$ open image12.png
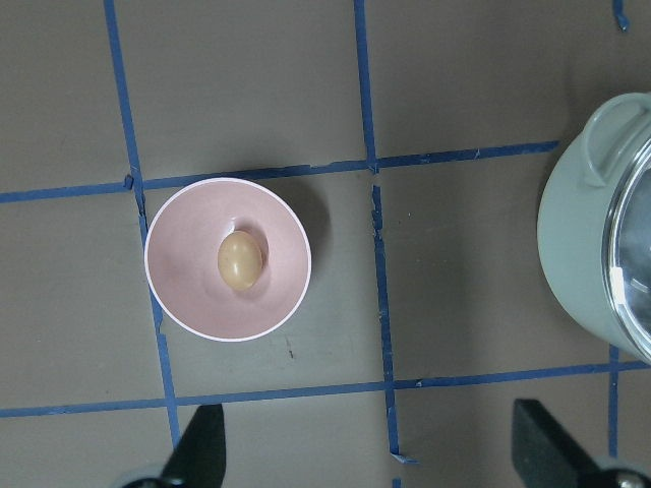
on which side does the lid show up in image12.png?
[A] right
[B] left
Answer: [A]
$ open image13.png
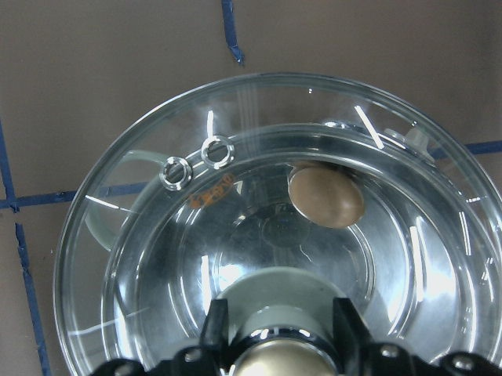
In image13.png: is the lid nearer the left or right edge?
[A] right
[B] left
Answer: [B]
